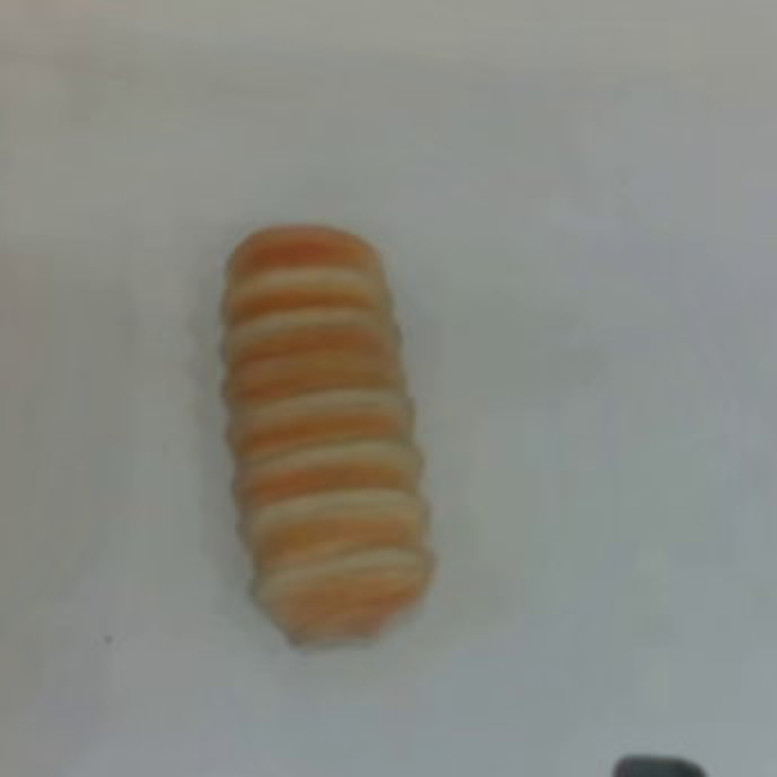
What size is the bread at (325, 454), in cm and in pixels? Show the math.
Physical size ≈ 14.1 cm
Opposite edges: (297, 227), (348, 635)
Apparent size = √((348 - 297)² + (635 - 227)²) = 411 px
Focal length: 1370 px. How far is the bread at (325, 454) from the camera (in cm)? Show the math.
Distance from the camera = focal length × physical size / apparent size = 1370 × 14.1 / 411 = 47.0 cm
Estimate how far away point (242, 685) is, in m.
0.455
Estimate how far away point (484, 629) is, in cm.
46.8
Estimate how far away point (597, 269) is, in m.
0.516
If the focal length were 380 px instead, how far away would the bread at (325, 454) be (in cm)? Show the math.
Distance from the camera = focal length × physical size / apparent size = 380 × 14.1 / 411 = 13.0 cm
